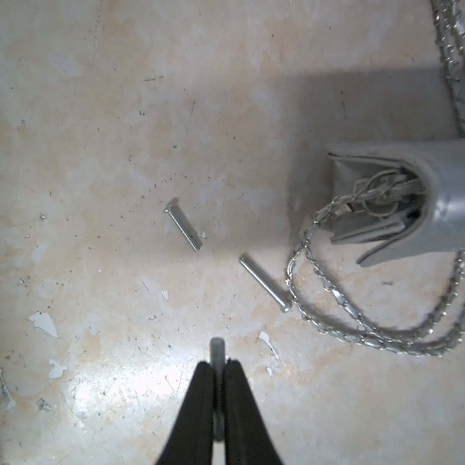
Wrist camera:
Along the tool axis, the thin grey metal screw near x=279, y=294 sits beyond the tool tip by 69 mm.
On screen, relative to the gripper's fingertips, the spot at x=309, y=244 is higher.
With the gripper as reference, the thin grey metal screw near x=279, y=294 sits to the right.
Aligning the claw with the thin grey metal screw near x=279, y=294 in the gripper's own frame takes 46 mm to the right and 21 mm down.
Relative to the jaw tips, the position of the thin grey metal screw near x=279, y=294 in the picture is higher.
